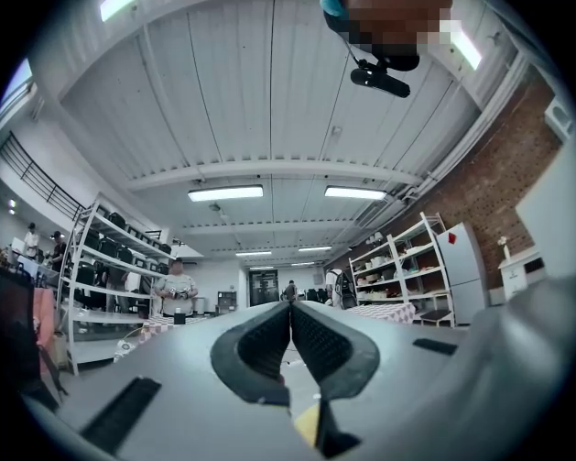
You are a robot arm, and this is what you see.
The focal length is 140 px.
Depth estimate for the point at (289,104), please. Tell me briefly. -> Measured from the camera, the point at (289,104) is 4.0 ft away.
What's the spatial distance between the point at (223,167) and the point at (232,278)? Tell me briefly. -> The distance separating the point at (223,167) and the point at (232,278) is roughly 15.2 ft.
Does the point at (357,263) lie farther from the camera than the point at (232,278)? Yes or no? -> no
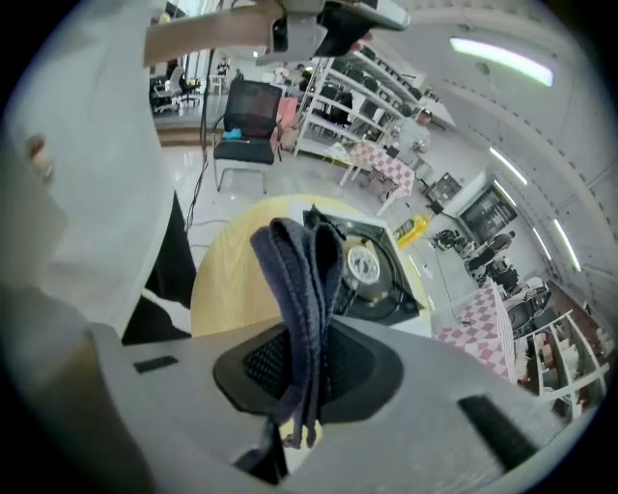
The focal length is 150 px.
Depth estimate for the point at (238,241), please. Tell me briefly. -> Measured from the camera, the point at (238,241) is 0.9 ft away.
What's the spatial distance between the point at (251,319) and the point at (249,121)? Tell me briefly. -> The distance separating the point at (251,319) and the point at (249,121) is roughly 5.2 ft.
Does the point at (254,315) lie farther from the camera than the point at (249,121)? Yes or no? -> no
